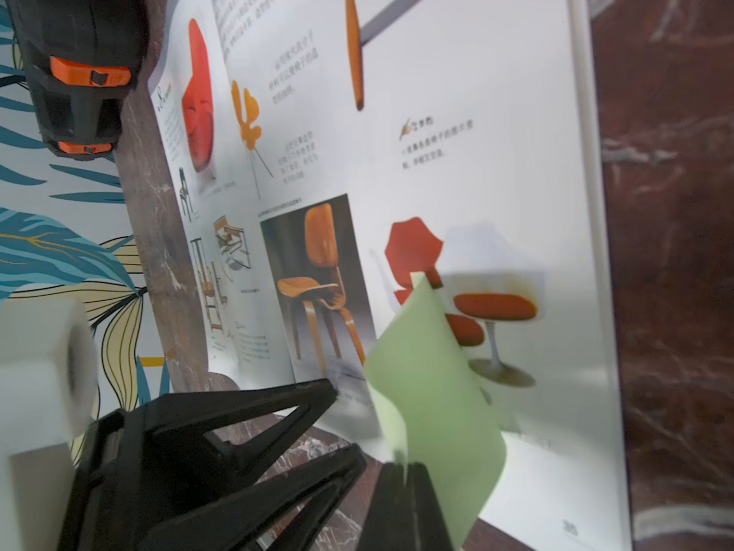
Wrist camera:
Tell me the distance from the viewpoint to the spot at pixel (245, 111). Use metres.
About 0.205 metres
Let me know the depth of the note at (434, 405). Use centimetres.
About 10.1 centimetres
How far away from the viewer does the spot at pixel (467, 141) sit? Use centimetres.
About 10.1 centimetres
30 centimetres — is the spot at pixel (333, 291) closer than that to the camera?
Yes
